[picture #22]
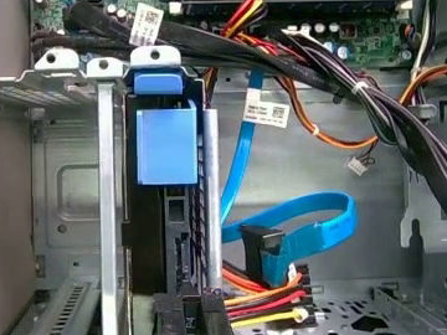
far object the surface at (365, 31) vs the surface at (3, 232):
surface at (365, 31)
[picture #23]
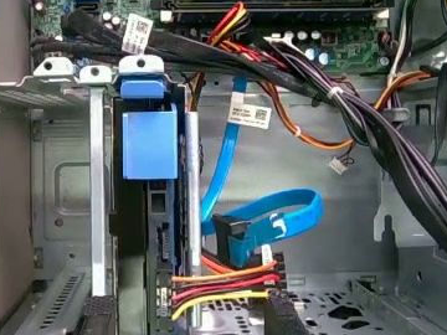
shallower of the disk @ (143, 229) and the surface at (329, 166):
disk @ (143, 229)
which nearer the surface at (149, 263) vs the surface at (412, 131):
surface at (149, 263)
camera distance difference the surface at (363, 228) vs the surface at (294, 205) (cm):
14
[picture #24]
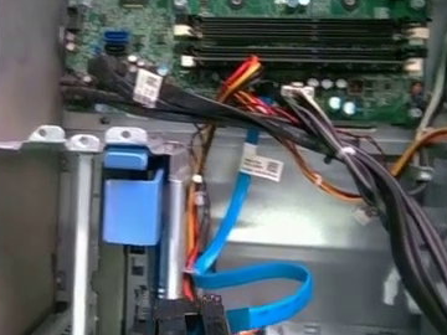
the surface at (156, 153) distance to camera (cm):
20
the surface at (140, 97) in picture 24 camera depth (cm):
27
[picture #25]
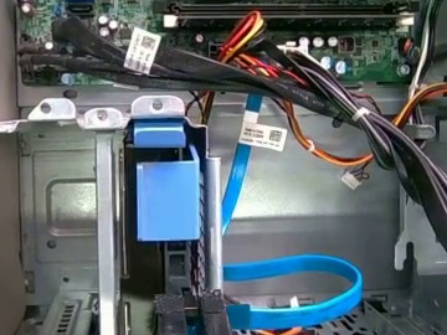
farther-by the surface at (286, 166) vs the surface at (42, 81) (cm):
5
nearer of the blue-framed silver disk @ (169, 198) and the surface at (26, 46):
blue-framed silver disk @ (169, 198)
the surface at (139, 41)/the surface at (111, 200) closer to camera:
surface at (111, 200)
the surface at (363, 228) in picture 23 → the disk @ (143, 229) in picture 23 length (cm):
22
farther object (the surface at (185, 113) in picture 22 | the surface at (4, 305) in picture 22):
surface at (4, 305) in picture 22
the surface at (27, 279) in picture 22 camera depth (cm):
29
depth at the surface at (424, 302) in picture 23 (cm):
33
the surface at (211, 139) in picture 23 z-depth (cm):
35
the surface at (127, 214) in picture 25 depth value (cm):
16
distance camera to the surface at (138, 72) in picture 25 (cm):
23
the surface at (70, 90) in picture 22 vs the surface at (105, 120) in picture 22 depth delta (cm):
4
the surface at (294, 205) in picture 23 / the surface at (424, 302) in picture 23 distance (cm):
15
